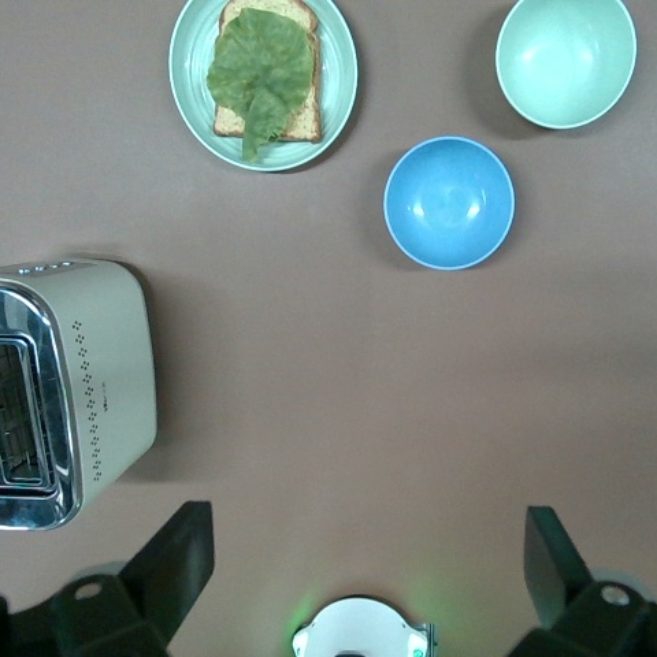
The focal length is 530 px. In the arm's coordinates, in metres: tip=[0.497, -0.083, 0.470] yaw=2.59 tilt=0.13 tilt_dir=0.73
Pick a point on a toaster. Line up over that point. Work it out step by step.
Toaster: at (58, 382)
Spot straight below the gripper: (409, 303)
Gap right in the image ≈ -0.316 m
Gap up in the image ≈ -0.043 m
Image right, in the arm's axes = (cos(yaw), sin(yaw)) = (cos(2.59), sin(2.59)) = (-0.852, 0.524)
Image up, in the arm's axes = (-sin(yaw), cos(yaw)) = (-0.524, -0.852)
Move = gap right * image right + gap up * image up = -0.316 * (-0.852, 0.524) + (-0.043) * (-0.524, -0.852) = (0.292, -0.129) m
Target = tip + move = (0.497, -0.083) + (0.292, -0.129) = (0.789, -0.212) m
Distance to move = sqrt(0.292^2 + (-0.129)^2) = 0.319 m
Already lined up (within 0.02 m)? 0.319 >= 0.02, so no
